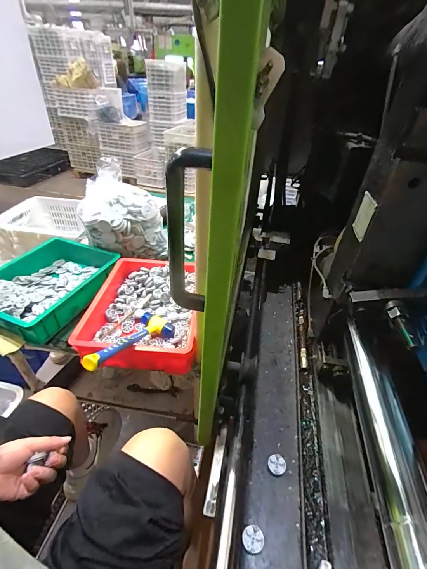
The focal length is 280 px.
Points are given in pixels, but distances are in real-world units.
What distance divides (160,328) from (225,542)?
439mm

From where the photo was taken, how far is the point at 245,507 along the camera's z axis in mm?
428

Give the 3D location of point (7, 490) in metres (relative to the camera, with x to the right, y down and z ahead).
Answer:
(-0.294, 0.294, 0.401)

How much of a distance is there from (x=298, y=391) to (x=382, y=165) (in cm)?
44.7

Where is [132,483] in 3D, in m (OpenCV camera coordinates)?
(-0.116, 0.283, 0.400)

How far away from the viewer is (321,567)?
37.2 centimetres

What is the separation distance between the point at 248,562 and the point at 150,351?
365mm

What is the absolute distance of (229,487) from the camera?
383 millimetres

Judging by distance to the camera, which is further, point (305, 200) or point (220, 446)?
point (305, 200)

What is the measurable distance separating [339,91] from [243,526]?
4.755 ft

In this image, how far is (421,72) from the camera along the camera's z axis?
1.198 ft

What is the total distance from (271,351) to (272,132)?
136.5 centimetres

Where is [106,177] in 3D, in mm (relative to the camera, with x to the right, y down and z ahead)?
(-337, -336, 885)

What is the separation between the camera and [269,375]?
0.621 m

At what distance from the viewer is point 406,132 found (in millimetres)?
373

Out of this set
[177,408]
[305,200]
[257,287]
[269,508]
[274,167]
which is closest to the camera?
[269,508]

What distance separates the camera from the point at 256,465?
1.564 feet

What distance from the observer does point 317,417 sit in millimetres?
545

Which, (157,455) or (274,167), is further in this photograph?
(274,167)

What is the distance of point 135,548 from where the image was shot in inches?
14.08

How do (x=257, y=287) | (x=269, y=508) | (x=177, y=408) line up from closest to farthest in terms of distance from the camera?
(x=269, y=508) → (x=257, y=287) → (x=177, y=408)

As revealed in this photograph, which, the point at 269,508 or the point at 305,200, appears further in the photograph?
the point at 305,200

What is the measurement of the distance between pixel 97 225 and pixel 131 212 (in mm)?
111
